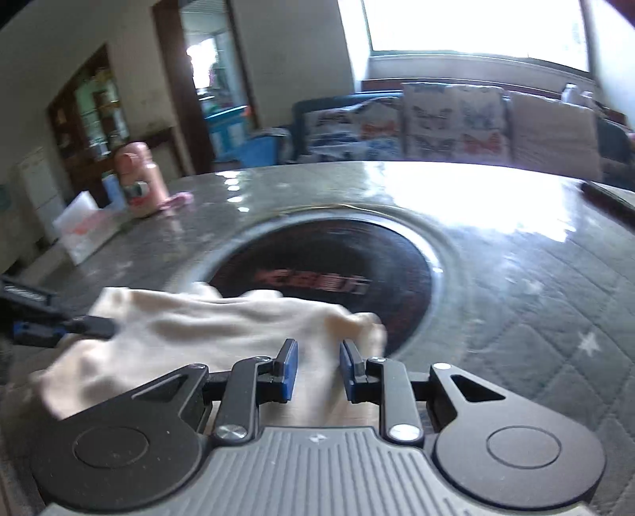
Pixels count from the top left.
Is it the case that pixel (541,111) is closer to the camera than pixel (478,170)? Nope.
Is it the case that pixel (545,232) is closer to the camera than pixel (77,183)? Yep.
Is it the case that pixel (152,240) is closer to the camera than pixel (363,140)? Yep.
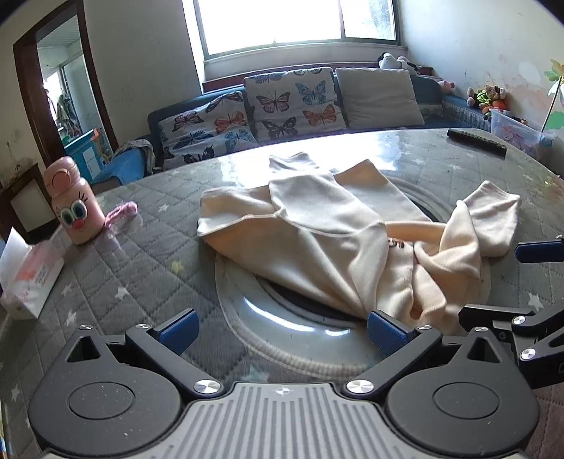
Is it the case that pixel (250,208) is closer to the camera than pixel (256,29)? Yep.
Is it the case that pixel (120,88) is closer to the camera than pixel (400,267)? Nope.
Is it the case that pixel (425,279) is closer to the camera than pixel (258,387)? Nope.
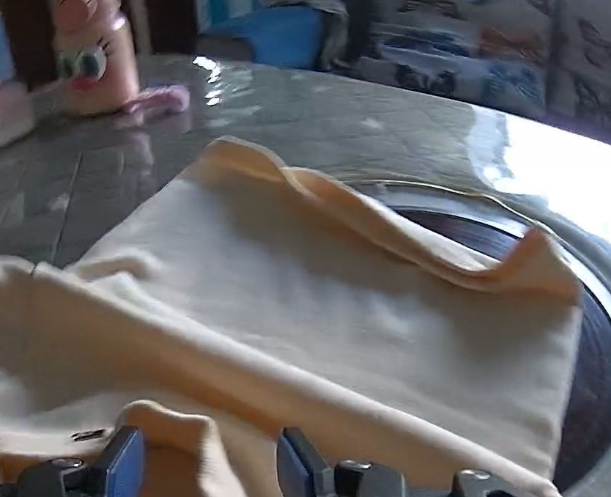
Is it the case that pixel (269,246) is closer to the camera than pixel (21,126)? Yep.
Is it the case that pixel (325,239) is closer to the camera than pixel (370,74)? Yep.
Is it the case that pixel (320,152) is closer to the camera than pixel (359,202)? Nope.
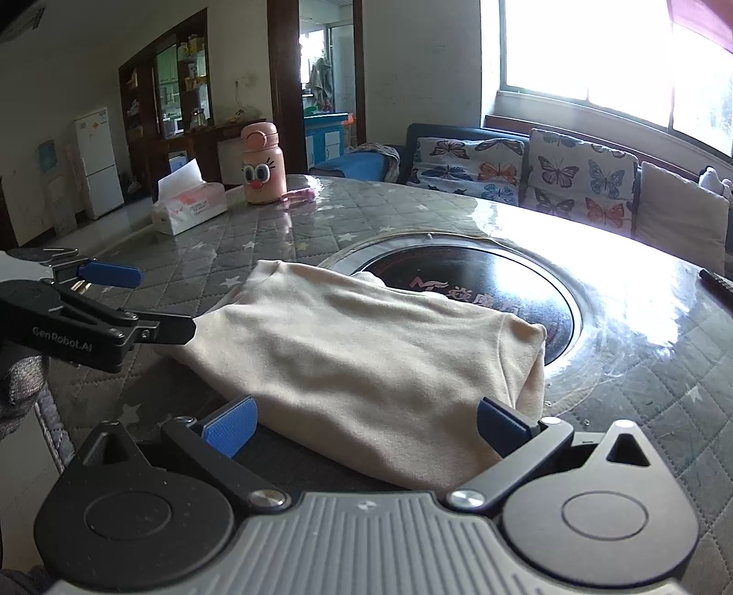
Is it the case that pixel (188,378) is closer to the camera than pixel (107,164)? Yep.
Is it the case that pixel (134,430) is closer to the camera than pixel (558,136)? Yep.
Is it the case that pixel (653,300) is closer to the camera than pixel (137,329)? Nope.
